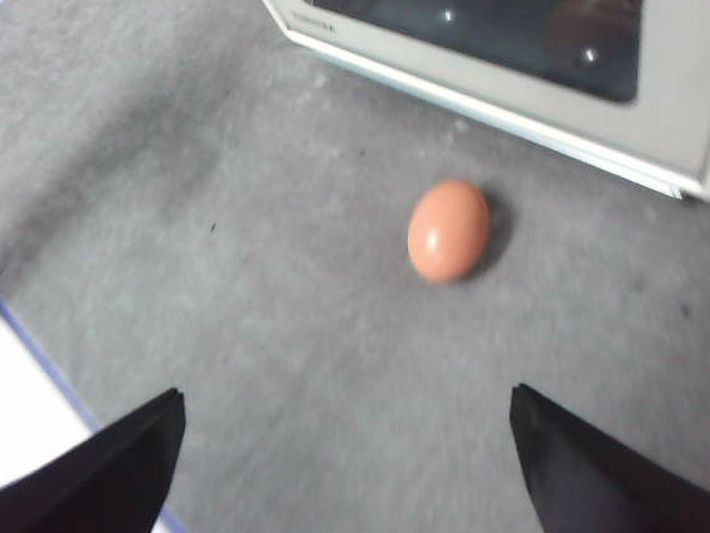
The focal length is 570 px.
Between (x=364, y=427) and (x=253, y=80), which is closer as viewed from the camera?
(x=364, y=427)

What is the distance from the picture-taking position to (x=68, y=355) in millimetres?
413

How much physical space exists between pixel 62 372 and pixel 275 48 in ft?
0.981

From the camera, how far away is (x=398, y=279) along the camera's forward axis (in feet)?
1.134

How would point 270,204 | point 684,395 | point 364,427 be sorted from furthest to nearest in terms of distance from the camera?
point 270,204 > point 364,427 > point 684,395

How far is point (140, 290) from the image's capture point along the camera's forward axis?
41.4 centimetres

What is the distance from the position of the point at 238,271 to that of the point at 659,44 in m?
0.274

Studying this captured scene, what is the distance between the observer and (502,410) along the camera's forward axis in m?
0.295

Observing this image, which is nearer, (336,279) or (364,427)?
(364,427)

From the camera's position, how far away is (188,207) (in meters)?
0.430

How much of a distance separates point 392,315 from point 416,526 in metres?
0.114

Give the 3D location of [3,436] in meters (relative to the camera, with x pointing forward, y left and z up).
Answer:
(0.407, 0.254, -0.123)

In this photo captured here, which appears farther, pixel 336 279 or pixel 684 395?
pixel 336 279

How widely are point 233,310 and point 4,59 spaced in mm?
455

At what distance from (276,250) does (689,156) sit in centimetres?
24.3

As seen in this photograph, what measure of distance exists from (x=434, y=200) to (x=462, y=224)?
0.023m

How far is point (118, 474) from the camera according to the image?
9.3 cm

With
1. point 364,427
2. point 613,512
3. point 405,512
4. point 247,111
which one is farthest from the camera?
point 247,111

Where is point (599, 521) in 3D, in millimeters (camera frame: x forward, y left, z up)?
(87, -37, -39)

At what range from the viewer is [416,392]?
31.5cm

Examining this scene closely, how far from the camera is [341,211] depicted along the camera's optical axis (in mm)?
379

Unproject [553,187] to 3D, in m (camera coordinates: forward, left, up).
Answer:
(0.334, -0.116, 0.046)

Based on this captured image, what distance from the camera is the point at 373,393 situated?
12.70 inches
